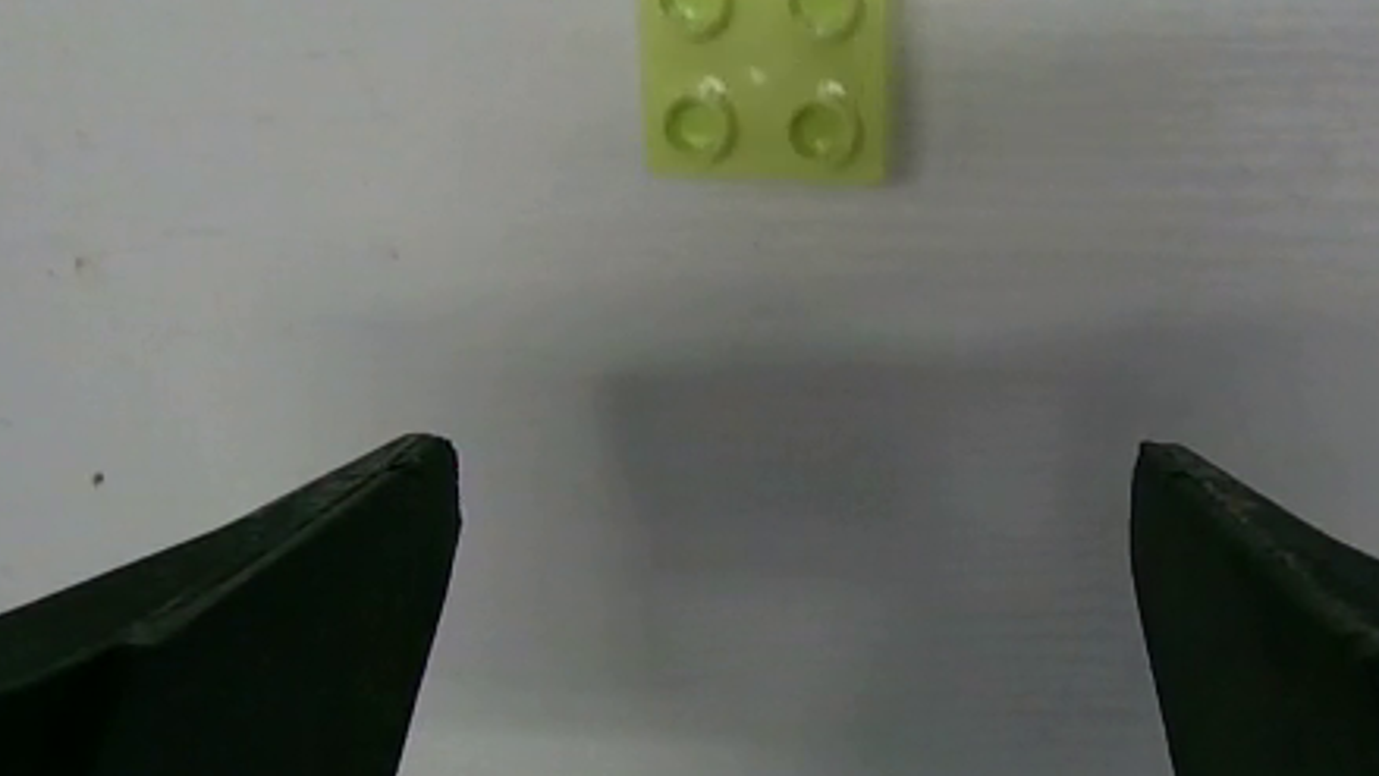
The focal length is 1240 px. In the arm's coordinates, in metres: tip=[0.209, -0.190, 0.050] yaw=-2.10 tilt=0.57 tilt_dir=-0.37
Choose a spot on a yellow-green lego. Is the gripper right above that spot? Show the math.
Yellow-green lego: pixel (768, 20)
Spot straight below the gripper: (825, 357)
Gap right in the picture ≈ -0.004 m
Gap up in the picture ≈ 0.051 m
Picture right, in the arm's axes = (cos(yaw), sin(yaw)) = (cos(-2.10), sin(-2.10)) = (-0.505, -0.863)
Picture up, in the arm's axes = (-sin(yaw), cos(yaw)) = (0.863, -0.505)
Move = gap right × picture right + gap up × picture up = -0.004 × (-0.505, -0.863) + 0.051 × (0.863, -0.505) = (0.046, -0.022) m
New position = tip + move = (0.209, -0.190) + (0.046, -0.022) = (0.255, -0.212) m
Distance to move = √(0.046² + (-0.022)²) = 0.051 m
Lined up (within 0.02 m)? 0.051 ≥ 0.02, so no
